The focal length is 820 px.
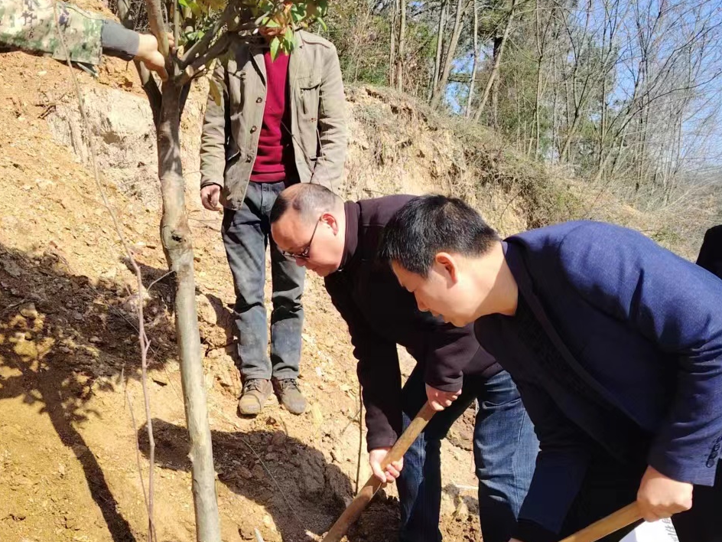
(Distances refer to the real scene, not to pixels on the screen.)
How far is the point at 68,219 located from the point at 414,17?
903cm

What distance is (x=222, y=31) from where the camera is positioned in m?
2.31

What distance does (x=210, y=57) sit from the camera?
231cm

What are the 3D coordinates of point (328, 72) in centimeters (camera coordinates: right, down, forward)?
(-17, -100, 425)

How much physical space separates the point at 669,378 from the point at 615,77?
1480 centimetres

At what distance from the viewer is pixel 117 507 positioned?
9.56 feet

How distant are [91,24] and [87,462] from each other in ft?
5.50

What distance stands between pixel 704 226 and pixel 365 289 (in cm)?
1538

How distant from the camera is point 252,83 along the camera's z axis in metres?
4.01

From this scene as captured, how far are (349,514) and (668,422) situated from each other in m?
1.42

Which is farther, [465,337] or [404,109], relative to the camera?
[404,109]

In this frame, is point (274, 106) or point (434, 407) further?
point (274, 106)

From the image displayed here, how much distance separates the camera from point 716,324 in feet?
6.02

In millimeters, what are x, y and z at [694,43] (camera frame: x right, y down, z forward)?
(5961, -4062, 15447)

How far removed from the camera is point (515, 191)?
1169cm

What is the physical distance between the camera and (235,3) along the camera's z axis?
2291mm

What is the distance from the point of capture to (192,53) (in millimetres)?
2286

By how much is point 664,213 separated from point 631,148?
144 cm

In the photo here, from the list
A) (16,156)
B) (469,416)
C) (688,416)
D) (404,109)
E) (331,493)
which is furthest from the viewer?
(404,109)

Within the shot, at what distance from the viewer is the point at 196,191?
6.25m

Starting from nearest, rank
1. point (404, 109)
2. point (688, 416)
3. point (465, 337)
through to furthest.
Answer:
point (688, 416), point (465, 337), point (404, 109)

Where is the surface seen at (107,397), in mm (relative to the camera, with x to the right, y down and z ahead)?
(-1085, 542, 3442)

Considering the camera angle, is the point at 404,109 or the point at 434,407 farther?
the point at 404,109
